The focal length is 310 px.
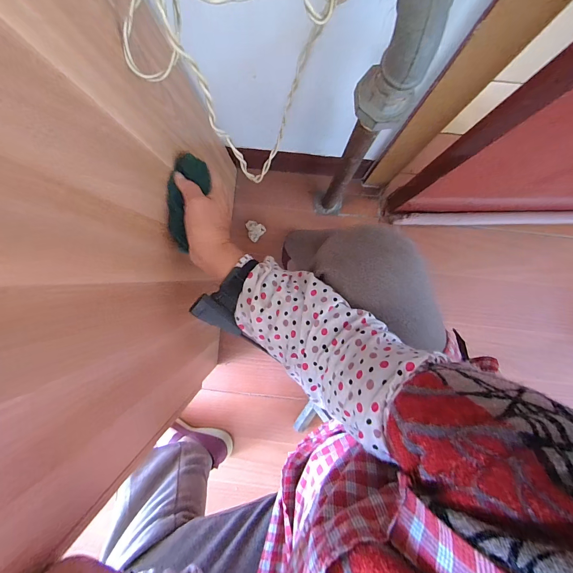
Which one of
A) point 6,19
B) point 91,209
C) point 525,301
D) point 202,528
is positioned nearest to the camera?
point 6,19

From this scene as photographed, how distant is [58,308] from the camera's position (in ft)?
0.771

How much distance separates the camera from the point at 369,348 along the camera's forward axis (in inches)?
11.76

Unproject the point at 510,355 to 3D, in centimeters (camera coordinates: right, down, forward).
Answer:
(58.4, 18.0, 82.1)

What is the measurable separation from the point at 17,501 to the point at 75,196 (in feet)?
0.718

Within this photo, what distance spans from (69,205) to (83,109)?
0.242ft

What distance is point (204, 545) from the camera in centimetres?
43.8

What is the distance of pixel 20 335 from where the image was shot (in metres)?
0.208

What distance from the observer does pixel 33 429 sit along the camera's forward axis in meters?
0.227

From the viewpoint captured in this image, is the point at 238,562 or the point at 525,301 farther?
the point at 525,301

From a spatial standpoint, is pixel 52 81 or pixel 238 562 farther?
pixel 238 562

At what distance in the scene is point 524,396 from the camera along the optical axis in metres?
0.194

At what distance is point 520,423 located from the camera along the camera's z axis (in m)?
0.169

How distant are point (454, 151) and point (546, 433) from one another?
447mm

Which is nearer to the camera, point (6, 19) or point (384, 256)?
point (6, 19)

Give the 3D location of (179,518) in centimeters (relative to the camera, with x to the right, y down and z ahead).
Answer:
(-16.3, 35.4, 48.0)

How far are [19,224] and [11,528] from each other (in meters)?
0.205

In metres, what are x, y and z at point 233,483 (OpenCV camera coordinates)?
(-0.143, 0.528, 0.844)

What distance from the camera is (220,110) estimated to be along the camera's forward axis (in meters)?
0.574

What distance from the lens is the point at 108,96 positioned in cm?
26.8

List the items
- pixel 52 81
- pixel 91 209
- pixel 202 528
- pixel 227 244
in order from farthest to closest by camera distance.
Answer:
pixel 202 528, pixel 227 244, pixel 91 209, pixel 52 81

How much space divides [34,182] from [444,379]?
31.1 centimetres

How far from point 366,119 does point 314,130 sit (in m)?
0.258
